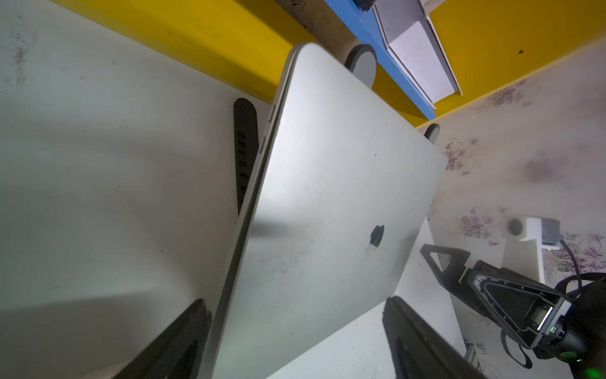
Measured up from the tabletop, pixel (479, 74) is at 0.214 m.
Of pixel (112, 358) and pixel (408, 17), pixel (112, 358) is lower.
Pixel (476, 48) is 0.224 m above the tabletop.
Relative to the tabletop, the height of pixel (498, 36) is 0.252 m.
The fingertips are 0.117 m off the tabletop.
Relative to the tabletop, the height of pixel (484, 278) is 0.150 m.
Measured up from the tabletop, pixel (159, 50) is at 0.000 m.
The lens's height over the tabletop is 0.196 m.
